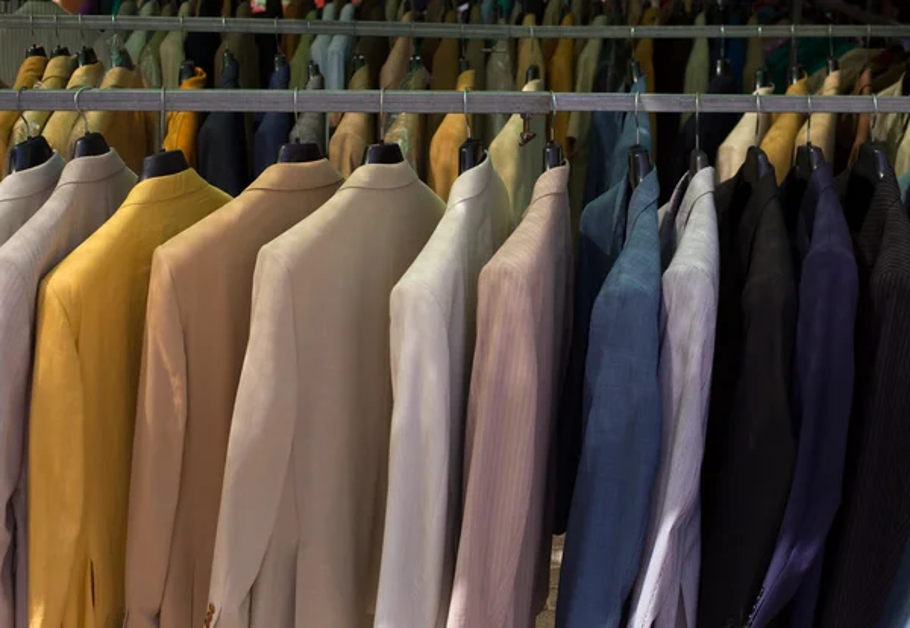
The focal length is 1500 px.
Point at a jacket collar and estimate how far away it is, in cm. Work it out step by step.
Position in the image: (298, 176)
Endpoints: (249, 185), (340, 173)
Span in pixels = √((340 − 249)² + (185 − 173)²) = 92 px
Real span ≈ 16.6 cm
Distance from the camera = focal length × real span / span in pixels = 1500 × 16.6 / 92 = 270.7 cm
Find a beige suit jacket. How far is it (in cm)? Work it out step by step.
Position in the image: (519, 158)
Endpoints: (513, 225), (531, 81)
Span in pixels = √((531 − 513)² + (225 − 81)²) = 145 px
Real span ≈ 32.2 cm
Distance from the camera = focal length × real span / span in pixels = 1500 × 32.2 / 145 = 333.1 cm
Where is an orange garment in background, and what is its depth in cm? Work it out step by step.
Position in the image: (185, 123)
Endpoints: (190, 166), (196, 69)
Span in pixels = √((196 − 190)² + (166 − 69)²) = 97 px
Real span ≈ 23.1 cm
Distance from the camera = focal length × real span / span in pixels = 1500 × 23.1 / 97 = 357.2 cm
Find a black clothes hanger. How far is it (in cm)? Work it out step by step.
Position in the image: (639, 155)
Endpoints: (637, 93), (637, 185)
Span in pixels = 185 − 93 = 92 px
Real span ≈ 17.2 cm
Distance from the camera = focal length × real span / span in pixels = 1500 × 17.2 / 92 = 280.4 cm
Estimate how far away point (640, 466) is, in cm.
247.3
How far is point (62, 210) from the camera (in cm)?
259.6
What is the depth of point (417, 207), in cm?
275.2
